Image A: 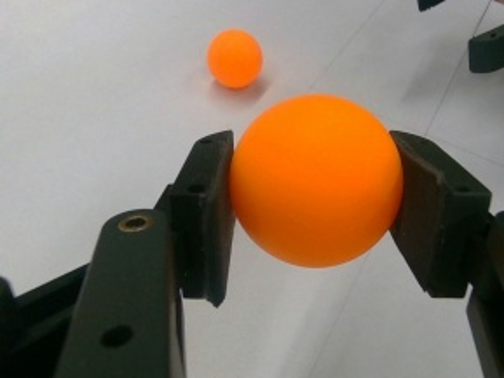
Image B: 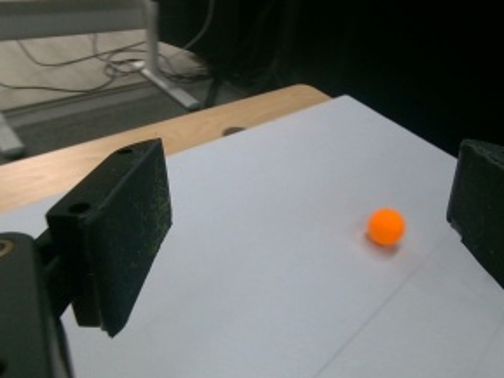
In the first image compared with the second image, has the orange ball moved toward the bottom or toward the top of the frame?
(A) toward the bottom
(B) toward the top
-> (B)
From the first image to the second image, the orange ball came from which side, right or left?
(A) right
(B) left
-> (B)
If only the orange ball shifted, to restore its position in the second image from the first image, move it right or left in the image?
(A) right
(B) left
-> (A)
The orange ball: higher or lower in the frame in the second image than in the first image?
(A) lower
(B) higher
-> (A)
